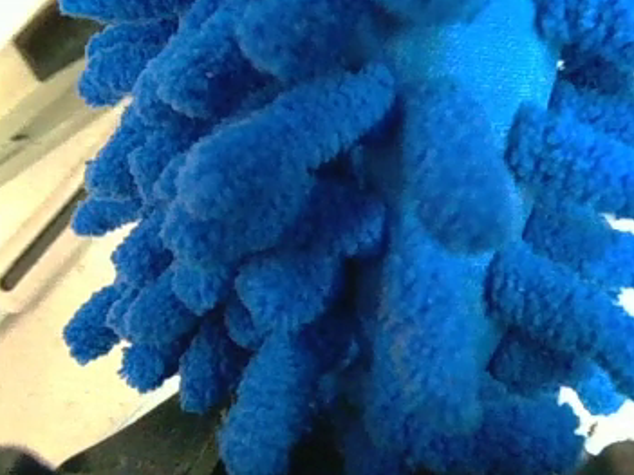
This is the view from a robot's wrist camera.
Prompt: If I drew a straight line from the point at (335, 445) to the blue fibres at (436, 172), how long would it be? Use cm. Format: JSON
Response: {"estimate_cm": 3.4}

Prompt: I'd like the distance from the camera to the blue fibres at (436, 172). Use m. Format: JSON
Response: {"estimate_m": 0.066}

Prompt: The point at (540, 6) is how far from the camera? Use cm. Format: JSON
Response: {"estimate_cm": 6.9}

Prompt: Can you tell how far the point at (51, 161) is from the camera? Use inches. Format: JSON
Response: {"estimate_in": 14.6}

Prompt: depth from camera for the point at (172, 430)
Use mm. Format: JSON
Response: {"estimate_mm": 85}

